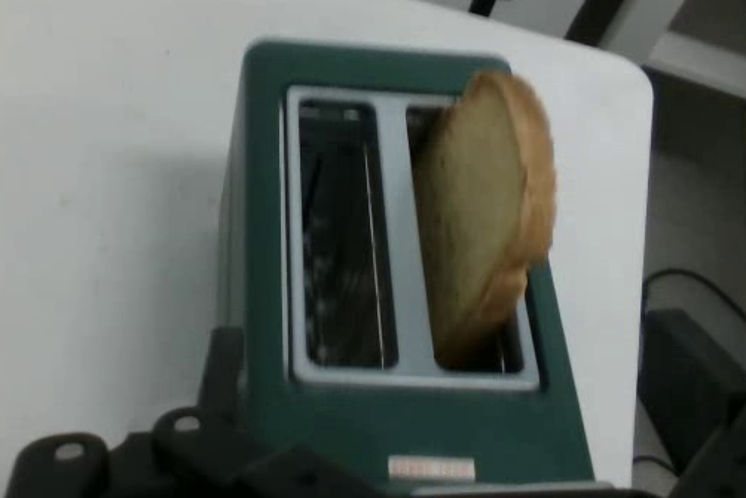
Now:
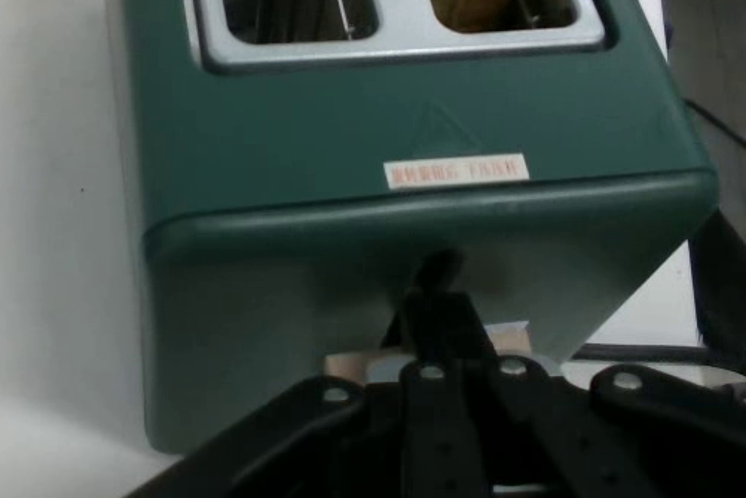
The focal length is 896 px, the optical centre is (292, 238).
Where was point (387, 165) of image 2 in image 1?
[390, 457]
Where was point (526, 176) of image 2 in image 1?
[473, 477]
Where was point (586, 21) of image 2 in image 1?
[529, 373]
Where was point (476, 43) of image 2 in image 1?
[455, 380]
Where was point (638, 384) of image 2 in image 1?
out of view
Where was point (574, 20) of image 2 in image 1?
[522, 368]
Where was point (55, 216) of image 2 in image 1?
[162, 392]
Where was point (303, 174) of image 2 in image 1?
[339, 458]
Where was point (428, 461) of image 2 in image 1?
out of view
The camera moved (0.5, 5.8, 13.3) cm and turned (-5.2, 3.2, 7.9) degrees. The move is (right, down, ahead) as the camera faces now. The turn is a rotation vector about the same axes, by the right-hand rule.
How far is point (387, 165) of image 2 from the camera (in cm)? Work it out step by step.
Match in image 1: (390, 457)
Lens distortion: small
With the camera's turn undone = (390, 457) rotated by (5.2, -3.2, -7.9) degrees = (361, 360)
Parallax in y = 360 - 165 = 195 px
Pixels from centre = 360 - 238 = 122 px
Depth = (focal length * move down - pixels from centre * move ahead) / parallax = (896 * 5.8 - 122 * 13.3) / 195 = (5196.8 - 1622.6) / 195 = 3574.2 / 195 = 18.3 cm
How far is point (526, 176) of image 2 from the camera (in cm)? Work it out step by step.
Match in image 1: (473, 477)
Lens distortion: small
With the camera's turn undone = (473, 477) rotated by (5.2, -3.2, -7.9) degrees = (443, 367)
Parallax in y = 367 - 176 = 191 px
Pixels from centre = 367 - 238 = 129 px
Depth = (focal length * move down - pixels from centre * move ahead) / parallax = (896 * 5.8 - 129 * 13.3) / 191 = (5196.8 - 1715.7) / 191 = 3481.1 / 191 = 18.2 cm
